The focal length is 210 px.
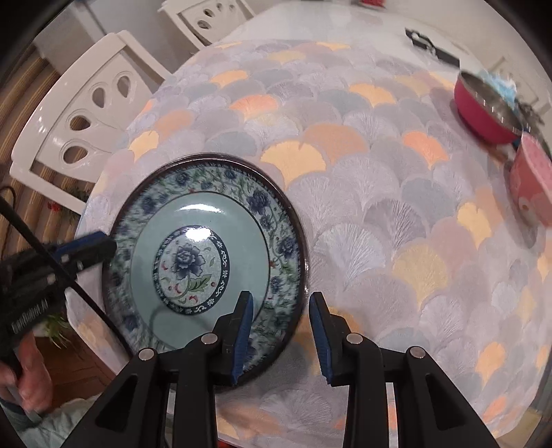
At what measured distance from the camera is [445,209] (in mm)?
146

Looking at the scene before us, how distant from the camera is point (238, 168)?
0.489ft

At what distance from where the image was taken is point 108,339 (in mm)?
153

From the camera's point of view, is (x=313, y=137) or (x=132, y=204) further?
(x=313, y=137)

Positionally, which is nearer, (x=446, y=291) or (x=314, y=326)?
(x=314, y=326)

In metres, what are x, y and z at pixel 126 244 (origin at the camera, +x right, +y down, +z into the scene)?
(-0.130, 0.001, 0.154)

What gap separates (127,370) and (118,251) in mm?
138

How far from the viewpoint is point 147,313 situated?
140 mm

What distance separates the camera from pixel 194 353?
66 millimetres

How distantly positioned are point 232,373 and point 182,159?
158mm

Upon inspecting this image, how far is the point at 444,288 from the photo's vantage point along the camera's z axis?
0.13 meters

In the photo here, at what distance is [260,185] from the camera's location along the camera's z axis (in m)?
0.15

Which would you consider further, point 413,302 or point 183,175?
point 183,175

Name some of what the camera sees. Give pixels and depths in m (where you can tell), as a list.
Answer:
- pink bowl (531, 179)
- blue-and-white flowered plate (200, 262): 0.147 m
- red bowl (483, 114)

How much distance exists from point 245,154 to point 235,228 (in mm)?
76

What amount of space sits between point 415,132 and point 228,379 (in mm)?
256

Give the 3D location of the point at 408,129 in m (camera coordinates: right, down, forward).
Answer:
(0.140, -0.120, 0.170)

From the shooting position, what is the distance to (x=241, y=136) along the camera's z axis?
0.611 feet
